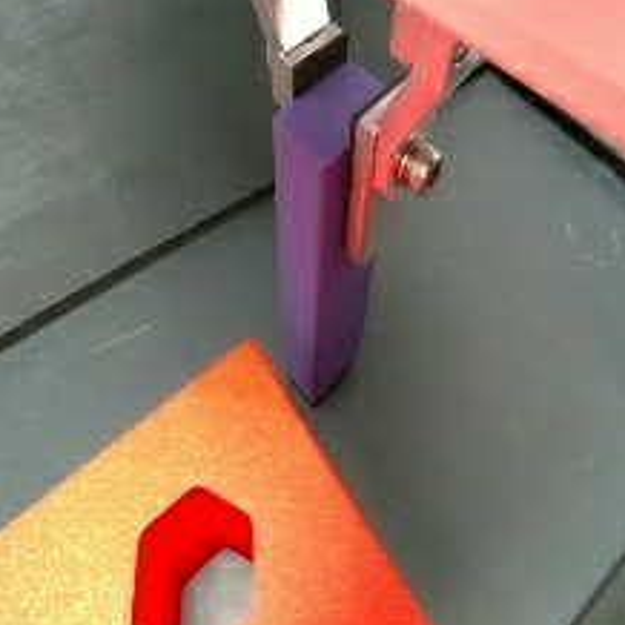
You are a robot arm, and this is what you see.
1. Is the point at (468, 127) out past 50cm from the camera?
No.
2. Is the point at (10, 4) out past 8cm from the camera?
Yes.
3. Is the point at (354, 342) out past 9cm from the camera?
Yes.
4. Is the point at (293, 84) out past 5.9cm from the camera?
Yes.
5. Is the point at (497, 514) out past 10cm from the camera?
Yes.
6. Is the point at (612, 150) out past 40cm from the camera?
No.
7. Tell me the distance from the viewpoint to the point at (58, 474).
18.8cm.
